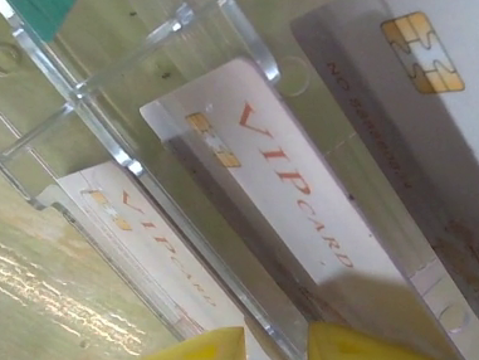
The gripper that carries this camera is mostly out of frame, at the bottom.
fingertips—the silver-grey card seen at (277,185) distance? 1.4 inches
